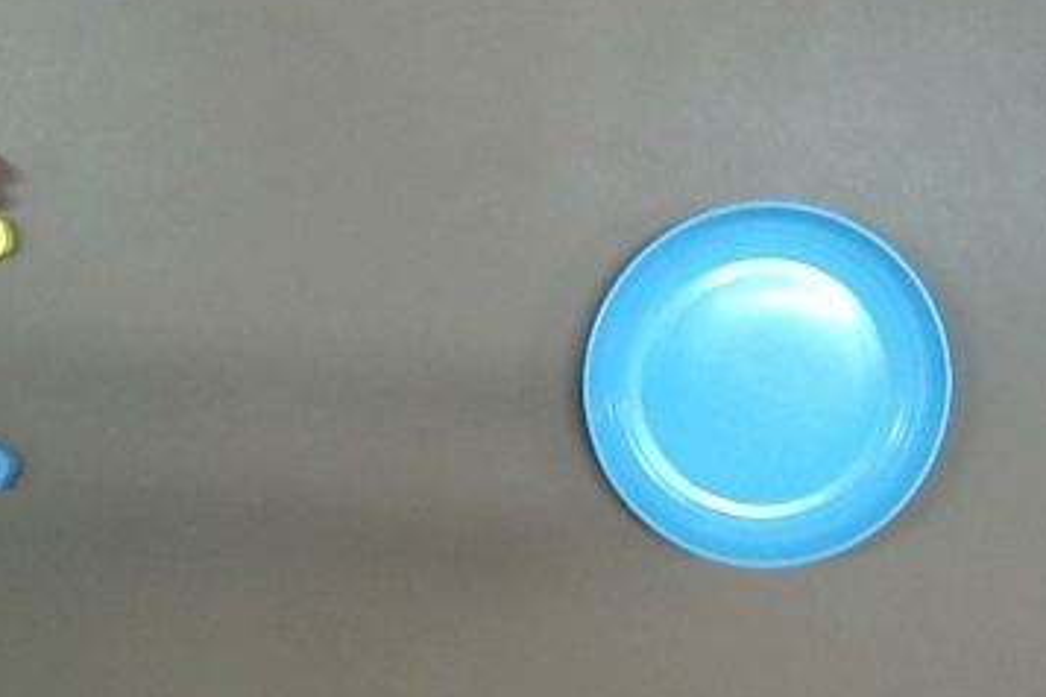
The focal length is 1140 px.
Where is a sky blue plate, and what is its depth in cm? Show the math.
Position in the image: (769, 367)
Edge pixels: (637, 513), (896, 255)
Size in the image = sqrt((896 - 637)^2 + (513 - 255)^2) = 366 px
Actual size ≈ 20.0 cm
Distance from the camera = focal length * actual size / size in the image = 1140 * 20.0 / 366 = 62.3 cm
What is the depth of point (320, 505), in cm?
65.6
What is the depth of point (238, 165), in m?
0.633
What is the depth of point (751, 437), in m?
0.638
